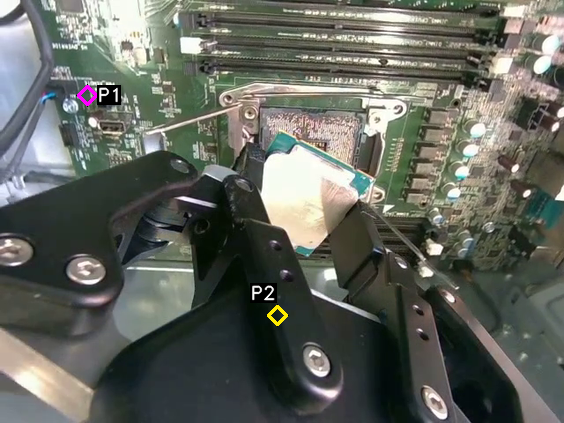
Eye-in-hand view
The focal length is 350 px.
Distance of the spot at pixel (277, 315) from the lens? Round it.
Somewhere near 7cm.

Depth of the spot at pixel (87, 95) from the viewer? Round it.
Somewhere near 19cm.

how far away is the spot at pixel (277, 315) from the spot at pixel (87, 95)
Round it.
I'd say 18cm.

